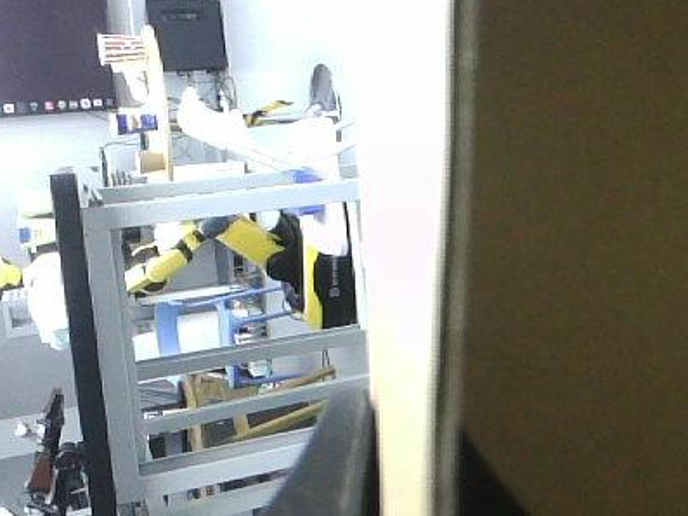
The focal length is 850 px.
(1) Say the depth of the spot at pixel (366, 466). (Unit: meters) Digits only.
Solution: 0.095
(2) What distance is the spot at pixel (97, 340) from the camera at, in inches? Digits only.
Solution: 66.3
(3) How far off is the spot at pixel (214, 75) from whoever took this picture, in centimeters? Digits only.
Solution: 504.8
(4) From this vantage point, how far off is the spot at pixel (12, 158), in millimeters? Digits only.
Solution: 5055
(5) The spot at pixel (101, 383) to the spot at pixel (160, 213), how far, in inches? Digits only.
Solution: 13.7
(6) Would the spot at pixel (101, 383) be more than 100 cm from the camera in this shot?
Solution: Yes
